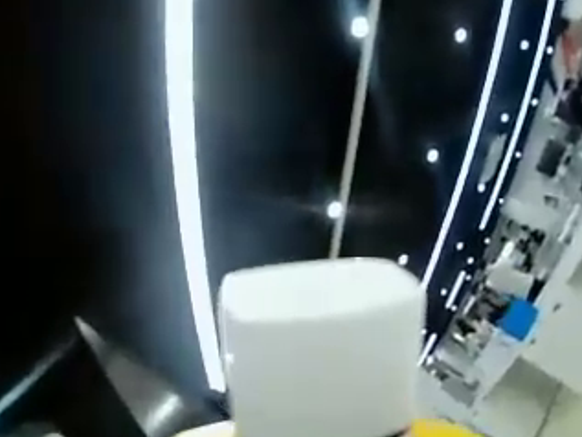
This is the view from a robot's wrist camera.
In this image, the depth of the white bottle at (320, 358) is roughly 7.8 centimeters.
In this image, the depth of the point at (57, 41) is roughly 136.7 centimeters.
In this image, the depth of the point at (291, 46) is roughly 227.1 centimeters.
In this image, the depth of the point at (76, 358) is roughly 206.9 centimeters.
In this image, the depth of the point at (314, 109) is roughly 266.2 centimeters.
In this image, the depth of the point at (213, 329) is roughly 251.1 centimeters.
